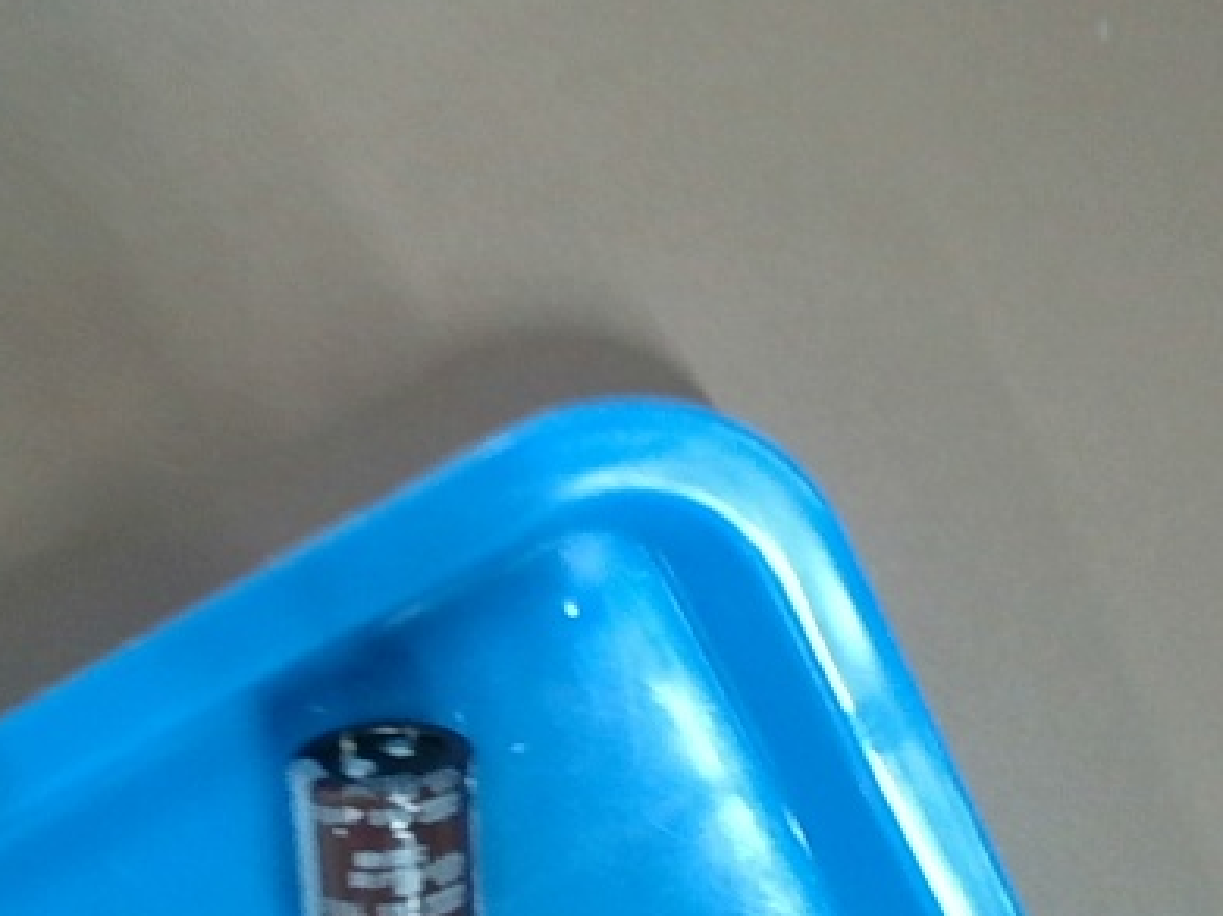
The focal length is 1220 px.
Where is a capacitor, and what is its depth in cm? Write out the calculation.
Position in the image: (390, 883)
Opposite edges: (307, 886), (476, 877)
Span in the image = sqrt((476 - 307)**2 + (886 - 877)**2) = 169 px
Actual span ~ 2.7 cm
Depth = focal length * actual span / span in the image = 1220 * 2.7 / 169 = 19.5 cm
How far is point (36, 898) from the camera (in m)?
0.22
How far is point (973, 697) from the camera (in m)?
0.22
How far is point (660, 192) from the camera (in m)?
0.20
